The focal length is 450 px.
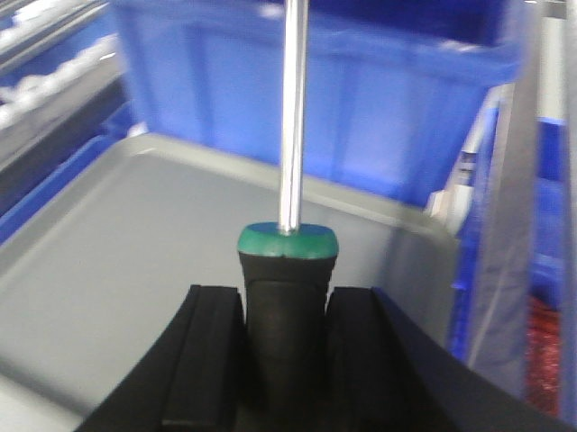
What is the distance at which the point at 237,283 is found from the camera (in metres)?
0.361

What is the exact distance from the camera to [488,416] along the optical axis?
0.215ft

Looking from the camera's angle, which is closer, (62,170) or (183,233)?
(183,233)

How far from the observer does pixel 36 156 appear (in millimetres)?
473

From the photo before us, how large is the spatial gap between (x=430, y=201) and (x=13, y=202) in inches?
15.82

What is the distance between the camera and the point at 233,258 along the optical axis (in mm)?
370

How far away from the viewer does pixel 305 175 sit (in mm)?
441

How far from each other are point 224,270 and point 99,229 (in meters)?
0.121

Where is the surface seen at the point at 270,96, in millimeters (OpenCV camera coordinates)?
(-16, -95, 401)

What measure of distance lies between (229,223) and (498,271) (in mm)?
225

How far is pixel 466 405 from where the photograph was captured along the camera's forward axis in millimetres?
68

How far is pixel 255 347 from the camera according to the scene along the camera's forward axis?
10.4 centimetres

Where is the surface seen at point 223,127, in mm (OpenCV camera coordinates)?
(-66, -76, 451)

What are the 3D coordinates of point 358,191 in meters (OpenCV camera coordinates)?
(0.067, -0.010, 0.423)

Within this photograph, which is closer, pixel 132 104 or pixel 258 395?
pixel 258 395

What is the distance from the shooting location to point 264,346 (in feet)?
0.338

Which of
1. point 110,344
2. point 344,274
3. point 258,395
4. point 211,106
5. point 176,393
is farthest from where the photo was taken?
point 211,106

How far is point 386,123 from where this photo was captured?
0.370 meters

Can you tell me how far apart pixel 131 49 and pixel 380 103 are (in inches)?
9.44

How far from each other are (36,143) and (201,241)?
240mm

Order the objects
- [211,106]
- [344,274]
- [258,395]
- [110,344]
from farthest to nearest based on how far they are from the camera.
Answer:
[211,106] → [344,274] → [110,344] → [258,395]

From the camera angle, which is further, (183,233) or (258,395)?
(183,233)
